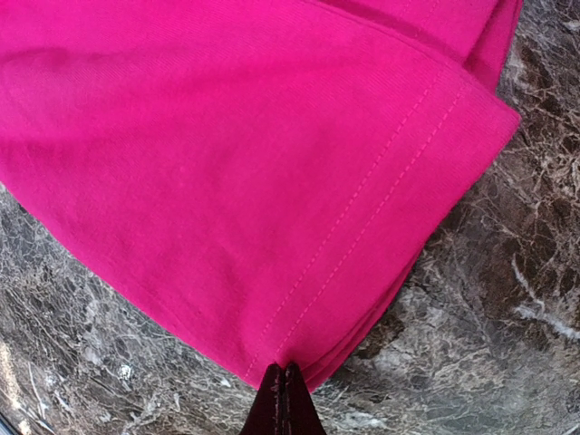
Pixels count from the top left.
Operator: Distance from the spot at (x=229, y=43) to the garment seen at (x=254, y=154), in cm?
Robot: Straight line: 4 centimetres.
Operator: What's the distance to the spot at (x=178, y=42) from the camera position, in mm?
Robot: The camera is 87 millimetres from the spot at (x=178, y=42).
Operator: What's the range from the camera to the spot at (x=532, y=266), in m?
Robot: I'd say 0.08 metres.
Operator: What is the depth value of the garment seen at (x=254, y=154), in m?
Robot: 0.09 metres or so.
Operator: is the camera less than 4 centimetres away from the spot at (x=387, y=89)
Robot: no
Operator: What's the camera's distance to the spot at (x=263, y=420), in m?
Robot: I'd estimate 0.06 metres.
